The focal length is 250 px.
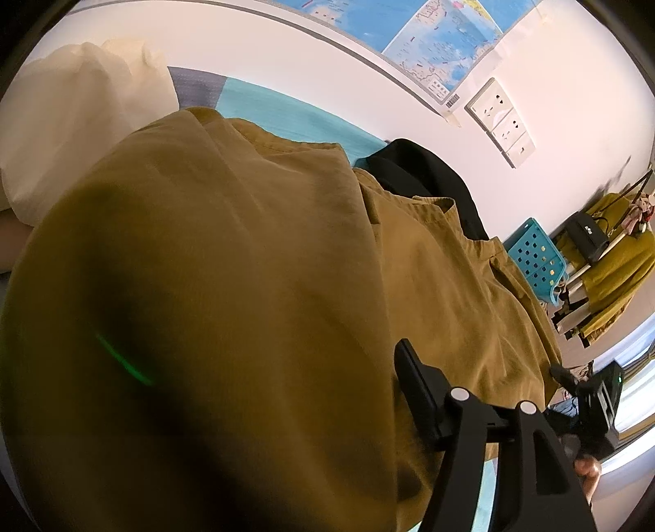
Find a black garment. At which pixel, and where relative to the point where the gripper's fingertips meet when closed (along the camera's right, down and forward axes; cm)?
[425,180], offset (14.2, -17.8, 18.9)

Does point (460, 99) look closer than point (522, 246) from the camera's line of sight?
Yes

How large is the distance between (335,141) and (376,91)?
0.310 feet

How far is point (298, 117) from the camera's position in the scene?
0.26m

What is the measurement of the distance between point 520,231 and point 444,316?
82.1 cm

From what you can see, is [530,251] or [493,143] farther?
[530,251]

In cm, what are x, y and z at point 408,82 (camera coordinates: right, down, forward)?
(11.3, -27.3, 25.3)

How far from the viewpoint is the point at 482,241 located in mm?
311

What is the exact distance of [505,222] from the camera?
2.050 ft

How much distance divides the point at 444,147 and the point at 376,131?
143mm

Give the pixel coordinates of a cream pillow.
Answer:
(73, 122)

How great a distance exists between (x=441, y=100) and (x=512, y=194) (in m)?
0.40

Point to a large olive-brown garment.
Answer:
(254, 266)

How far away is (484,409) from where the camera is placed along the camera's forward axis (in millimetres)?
62

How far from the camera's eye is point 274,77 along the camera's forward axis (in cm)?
22.2

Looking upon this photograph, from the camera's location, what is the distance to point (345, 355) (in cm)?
7.6

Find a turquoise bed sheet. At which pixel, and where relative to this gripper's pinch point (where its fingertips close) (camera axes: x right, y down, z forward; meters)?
(286, 114), offset (-0.048, -0.236, 0.124)

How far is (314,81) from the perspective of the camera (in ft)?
0.78

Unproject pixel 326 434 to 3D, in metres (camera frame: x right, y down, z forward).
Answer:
(0.000, 0.043, 0.061)

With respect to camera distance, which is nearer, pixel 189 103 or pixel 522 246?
pixel 189 103

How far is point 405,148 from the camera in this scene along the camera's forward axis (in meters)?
0.33
